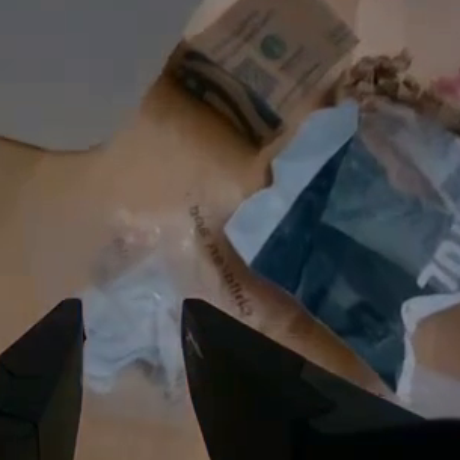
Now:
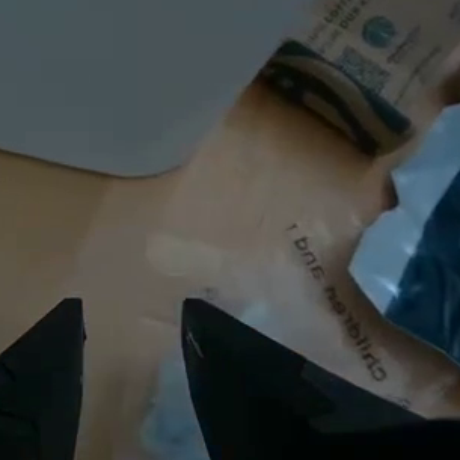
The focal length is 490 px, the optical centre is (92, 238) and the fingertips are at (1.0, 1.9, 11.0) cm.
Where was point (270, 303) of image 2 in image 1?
[168, 255]
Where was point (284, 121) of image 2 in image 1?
[188, 113]
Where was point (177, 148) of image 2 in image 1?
[96, 129]
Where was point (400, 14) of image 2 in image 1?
[290, 34]
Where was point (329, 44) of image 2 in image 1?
[232, 54]
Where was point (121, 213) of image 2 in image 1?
[51, 181]
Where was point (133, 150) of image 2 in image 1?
[61, 129]
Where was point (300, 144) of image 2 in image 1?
[200, 132]
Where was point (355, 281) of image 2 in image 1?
[229, 240]
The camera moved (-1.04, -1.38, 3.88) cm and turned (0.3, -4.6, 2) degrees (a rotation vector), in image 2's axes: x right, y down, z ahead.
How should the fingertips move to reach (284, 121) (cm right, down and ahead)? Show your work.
Same point in image 1: (188, 113)
Lens distortion: small
Corrected for the turn = (188, 113) rotated by (-0.3, 4.6, -2) degrees = (225, 109)
Parallax in x = 225 - 284 = -59 px
Pixels from centre = 225 - 92 = 133 px
Depth = (focal length × move right - pixels from centre × move ahead) / parallax = (490 × (-1.04) - 133 × 3.88) / (-59) = (-509.6 - 516.04) / (-59) = -1025.64 / (-59) = 17.4 cm
Right of the camera = (x - centre x) × depth / focal length = (284 - 92) × 17.4 / 490 = 6.8 cm
Down from the camera = (y - centre y) × depth / focal length = (121 - 238) × 17.4 / 490 = -4.2 cm
From the fingertips = (right, down, depth) - fingertips = (6.8, -4.2, 17.4) - (1.0, 1.9, 11.0) = (5.8, -6.1, 6.4) cm
Would the fingertips close on that exact spot? no
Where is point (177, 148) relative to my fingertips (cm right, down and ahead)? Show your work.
Same point in image 1: (96, 129)
Lens distortion: small
Corrected for the turn = (96, 129) rotated by (-0.3, 4.6, -2) degrees = (132, 131)
Parallax in x = 132 - 177 = -45 px
Pixels from centre = 132 - 92 = 40 px
Depth = (focal length × move right - pixels from centre × move ahead) / parallax = (490 × (-1.04) - 40 × 3.88) / (-45) = (-509.6 - 155.2) / (-45) = -664.8 / (-45) = 14.8 cm
Right of the camera = (x - centre x) × depth / focal length = (177 - 92) × 14.8 / 490 = 2.6 cm
Down from the camera = (y - centre y) × depth / focal length = (148 - 238) × 14.8 / 490 = -2.7 cm
From the fingertips = (right, down, depth) - fingertips = (2.6, -2.7, 14.8) - (1.0, 1.9, 11.0) = (1.6, -4.6, 3.8) cm
Would the fingertips close on that exact spot? no
